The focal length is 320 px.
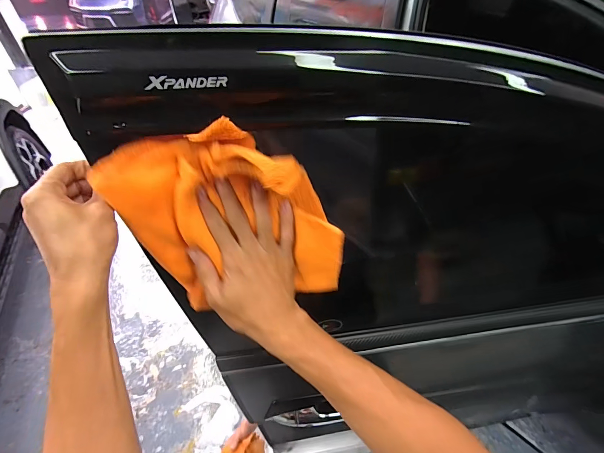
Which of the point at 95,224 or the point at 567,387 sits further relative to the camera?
the point at 567,387

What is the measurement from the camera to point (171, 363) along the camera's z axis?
174.5cm

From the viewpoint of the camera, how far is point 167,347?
185.7 centimetres

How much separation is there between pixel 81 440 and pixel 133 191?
21.1 cm

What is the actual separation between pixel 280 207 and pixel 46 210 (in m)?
0.221

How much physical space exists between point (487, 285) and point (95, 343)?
8.442 feet

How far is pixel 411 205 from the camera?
84.89 inches

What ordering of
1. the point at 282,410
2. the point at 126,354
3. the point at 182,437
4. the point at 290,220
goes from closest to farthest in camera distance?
the point at 290,220
the point at 282,410
the point at 182,437
the point at 126,354

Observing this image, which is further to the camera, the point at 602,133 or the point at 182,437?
the point at 182,437

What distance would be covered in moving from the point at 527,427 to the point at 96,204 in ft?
6.029

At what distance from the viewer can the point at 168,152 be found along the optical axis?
1.048ft

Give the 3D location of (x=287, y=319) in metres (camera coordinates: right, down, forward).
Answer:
(-0.016, 0.103, 0.351)

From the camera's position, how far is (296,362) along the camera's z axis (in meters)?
0.348

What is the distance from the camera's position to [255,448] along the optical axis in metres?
1.021

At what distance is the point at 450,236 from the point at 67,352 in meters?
2.638

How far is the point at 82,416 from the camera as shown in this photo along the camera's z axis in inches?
9.95

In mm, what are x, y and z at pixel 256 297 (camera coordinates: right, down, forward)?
(-50, 78, 350)

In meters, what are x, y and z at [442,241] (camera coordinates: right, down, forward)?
(1.141, 0.123, 2.581)

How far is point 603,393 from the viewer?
1233 mm

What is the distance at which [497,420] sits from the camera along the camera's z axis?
141.3 centimetres

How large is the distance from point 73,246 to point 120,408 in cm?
14.7

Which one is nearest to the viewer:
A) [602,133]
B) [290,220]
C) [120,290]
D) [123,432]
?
[123,432]

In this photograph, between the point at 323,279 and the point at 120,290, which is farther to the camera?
the point at 120,290
